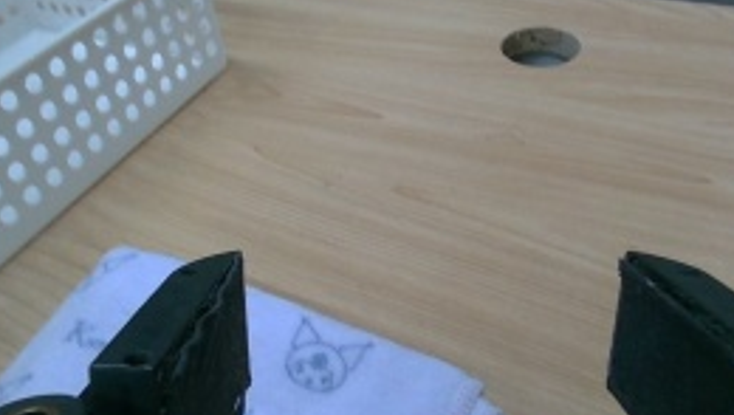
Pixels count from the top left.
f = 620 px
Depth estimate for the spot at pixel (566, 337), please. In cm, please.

23.8

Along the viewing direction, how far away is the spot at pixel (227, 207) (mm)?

319

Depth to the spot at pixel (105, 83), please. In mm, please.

330

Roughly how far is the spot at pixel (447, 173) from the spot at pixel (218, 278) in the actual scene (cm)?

23.9

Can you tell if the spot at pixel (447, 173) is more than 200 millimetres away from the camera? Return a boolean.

True

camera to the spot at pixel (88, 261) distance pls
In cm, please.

30.2

